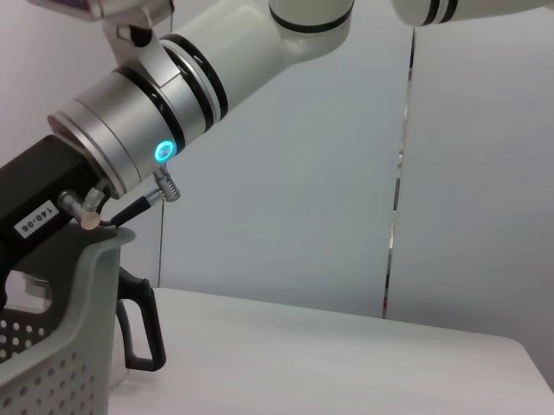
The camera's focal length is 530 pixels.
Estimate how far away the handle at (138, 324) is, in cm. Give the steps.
True span: about 10.0 cm
Opposite edges: (130, 274), (147, 370)
Span in pixels = sqrt((147 - 130)^2 + (370 - 274)^2) = 97 px
Depth = focal length * true span / span in pixels = 530 * 10.0 / 97 = 54.6 cm
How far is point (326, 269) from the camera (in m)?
0.873
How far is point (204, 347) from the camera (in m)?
0.643
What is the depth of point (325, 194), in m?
0.861
